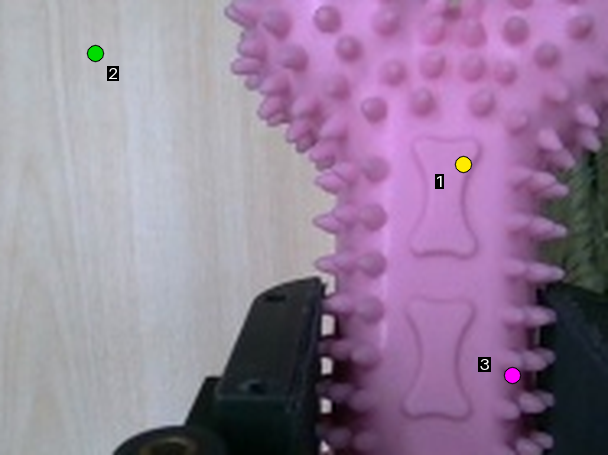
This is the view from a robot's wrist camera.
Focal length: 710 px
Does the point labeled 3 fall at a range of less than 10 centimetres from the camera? yes
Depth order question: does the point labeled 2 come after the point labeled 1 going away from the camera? yes
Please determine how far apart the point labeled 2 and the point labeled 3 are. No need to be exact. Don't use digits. twenty-four centimetres
